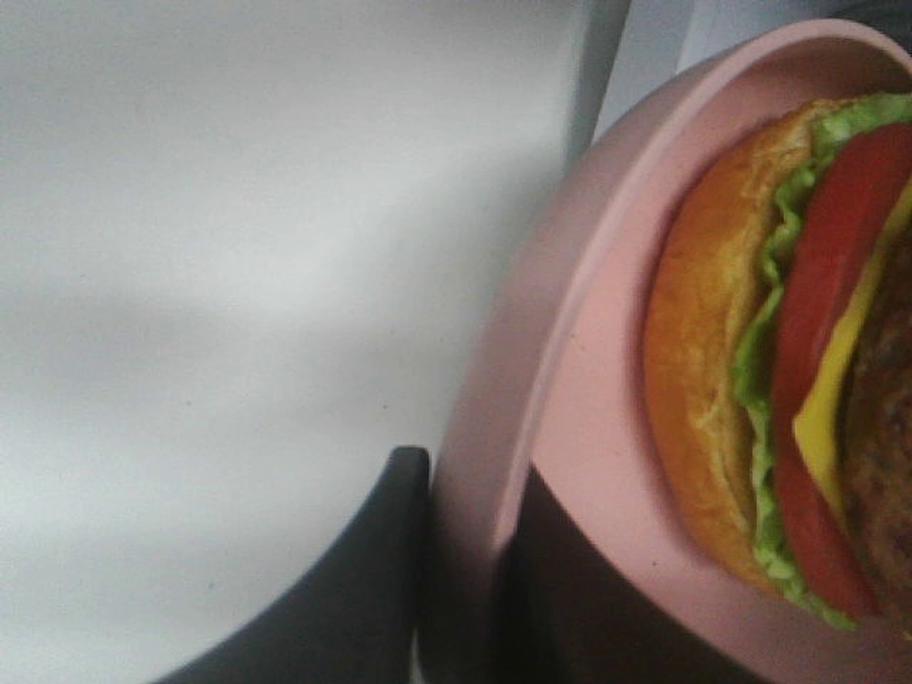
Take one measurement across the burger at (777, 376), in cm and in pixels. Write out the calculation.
Real size ≈ 8.9 cm
Edge pixels: (777, 120), (777, 594)
Size in pixels = 594 − 120 = 474 px
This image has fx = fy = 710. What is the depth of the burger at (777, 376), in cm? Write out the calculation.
Depth = focal length × real size ÷ size in pixels = 710 × 8.9 ÷ 474 = 13.3 cm
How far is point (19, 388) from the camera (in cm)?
16.8
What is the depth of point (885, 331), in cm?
11.6
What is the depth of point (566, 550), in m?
0.086
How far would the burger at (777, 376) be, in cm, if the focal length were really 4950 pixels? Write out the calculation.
Depth = focal length × real size ÷ size in pixels = 4950 × 8.9 ÷ 474 = 92.9 cm
